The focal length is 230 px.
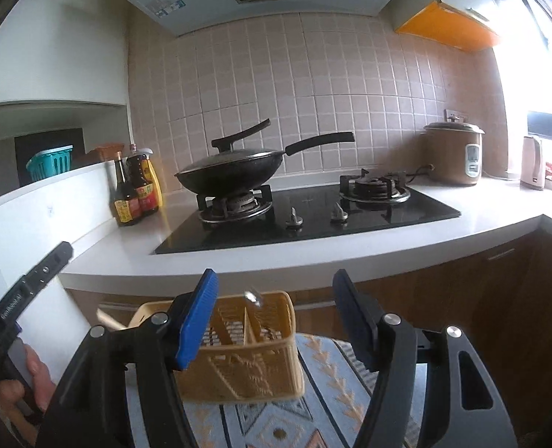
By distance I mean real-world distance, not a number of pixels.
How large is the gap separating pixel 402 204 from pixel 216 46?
0.910 m

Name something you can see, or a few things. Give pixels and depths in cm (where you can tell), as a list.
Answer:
- yellow slotted utensil basket [241,352]: 18.1 cm
- white counter [315,249]: 39.7 cm
- kettle [534,162]
- wooden chopstick [107,321]
- patterned mat [296,422]
- rice cooker [453,153]: 62.7 cm

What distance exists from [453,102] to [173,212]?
1.372 m

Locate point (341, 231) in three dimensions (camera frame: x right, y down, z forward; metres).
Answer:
(0.132, 0.015, 0.442)

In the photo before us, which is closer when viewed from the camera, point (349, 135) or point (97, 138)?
point (349, 135)

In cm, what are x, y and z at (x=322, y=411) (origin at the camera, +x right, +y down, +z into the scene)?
(5.9, 24.1, 21.1)

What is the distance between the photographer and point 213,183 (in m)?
0.531

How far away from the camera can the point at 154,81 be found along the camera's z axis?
743mm

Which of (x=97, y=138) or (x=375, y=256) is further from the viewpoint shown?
(x=97, y=138)

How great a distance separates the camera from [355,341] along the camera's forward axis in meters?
0.076

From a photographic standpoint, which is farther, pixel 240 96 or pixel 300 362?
pixel 240 96

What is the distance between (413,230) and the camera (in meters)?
0.401

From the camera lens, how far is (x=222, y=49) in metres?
0.707

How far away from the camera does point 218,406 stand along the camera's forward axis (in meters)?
0.232

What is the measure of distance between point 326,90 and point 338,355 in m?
0.880

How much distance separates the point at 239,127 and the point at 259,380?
0.848 meters

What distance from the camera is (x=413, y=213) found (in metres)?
0.472

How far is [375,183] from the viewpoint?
1.952ft
